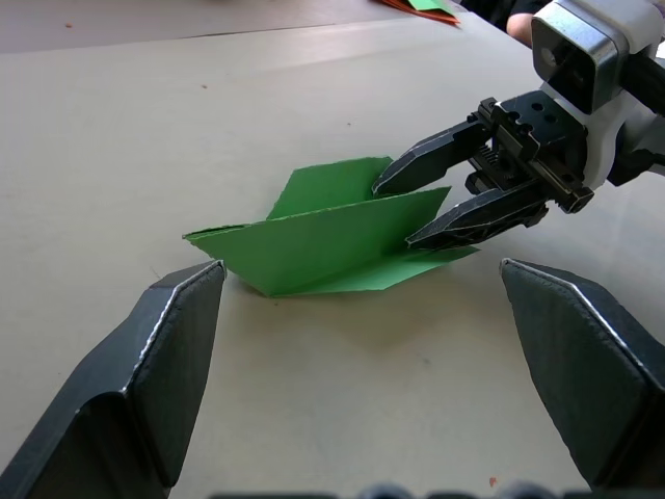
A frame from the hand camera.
[request] Camera distance of the surface at column 271, row 308? Give it in mm. Just the number.
[reply] 182
[request] Is the surface at column 189, row 153 located more distant from the camera compared to the surface at column 440, row 396? Return a boolean.
[reply] true
[request] The surface at column 556, row 420 — depth? Give it in mm. Just the number.
[reply] 80
[request] How much distance separates the camera from the surface at column 346, row 270? Give it in mm. Just the number.
[reply] 205
[request] Guess how far the surface at column 148, row 325 is from the lens. Give it in mm. Just the number.
[reply] 68
